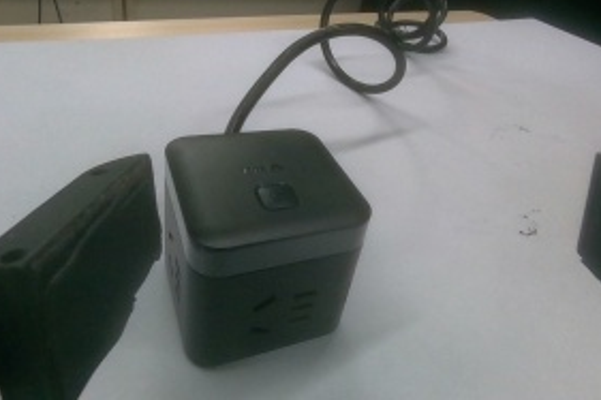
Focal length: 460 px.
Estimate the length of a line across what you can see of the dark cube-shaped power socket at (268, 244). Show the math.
Actual size ≈ 7.7 cm
Endpoints: (264, 133), (272, 349)
Apparent size = √((272 - 264)² + (349 - 133)²) = 216 px
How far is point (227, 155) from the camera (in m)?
0.164
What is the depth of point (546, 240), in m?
0.245
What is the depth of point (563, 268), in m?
0.229
